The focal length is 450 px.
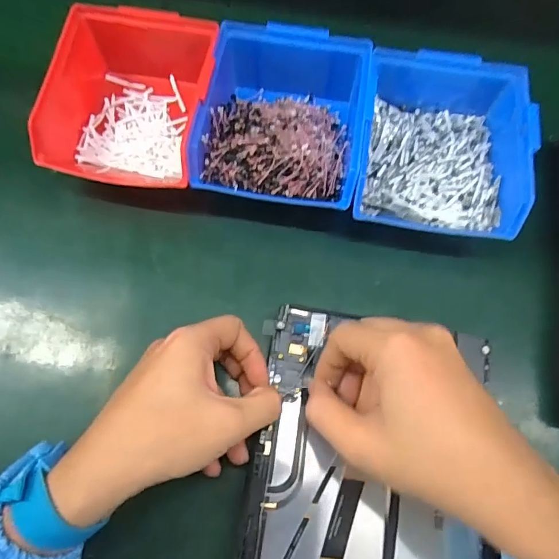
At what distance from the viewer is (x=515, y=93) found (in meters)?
0.35

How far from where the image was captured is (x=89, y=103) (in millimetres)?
386

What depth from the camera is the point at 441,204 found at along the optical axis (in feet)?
1.17

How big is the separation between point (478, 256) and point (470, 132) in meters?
0.10

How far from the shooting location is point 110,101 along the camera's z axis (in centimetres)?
39.4

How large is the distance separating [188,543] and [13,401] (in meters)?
0.16

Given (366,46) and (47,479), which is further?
(366,46)

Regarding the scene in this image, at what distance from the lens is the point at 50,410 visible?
0.32 m

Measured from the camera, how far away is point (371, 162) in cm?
37.1

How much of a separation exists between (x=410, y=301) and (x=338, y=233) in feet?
0.26

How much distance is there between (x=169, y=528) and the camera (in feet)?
0.98

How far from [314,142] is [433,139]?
99 millimetres

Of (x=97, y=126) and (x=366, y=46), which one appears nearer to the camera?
(x=366, y=46)

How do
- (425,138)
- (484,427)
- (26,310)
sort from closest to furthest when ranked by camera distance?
1. (484,427)
2. (26,310)
3. (425,138)

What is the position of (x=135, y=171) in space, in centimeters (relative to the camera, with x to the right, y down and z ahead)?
(-11.7, -8.7, 36.8)

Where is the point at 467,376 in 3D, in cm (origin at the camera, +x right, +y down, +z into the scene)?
(9.6, 5.0, 23.2)

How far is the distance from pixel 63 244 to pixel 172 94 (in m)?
0.16

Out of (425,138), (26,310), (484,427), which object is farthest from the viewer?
(425,138)

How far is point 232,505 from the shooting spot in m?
0.31

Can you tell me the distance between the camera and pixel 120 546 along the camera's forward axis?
28.5 centimetres

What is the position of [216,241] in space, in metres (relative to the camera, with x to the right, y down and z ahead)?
(-0.051, -0.031, 0.371)

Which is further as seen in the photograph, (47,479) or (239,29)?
(239,29)

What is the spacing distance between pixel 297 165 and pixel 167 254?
0.13 meters
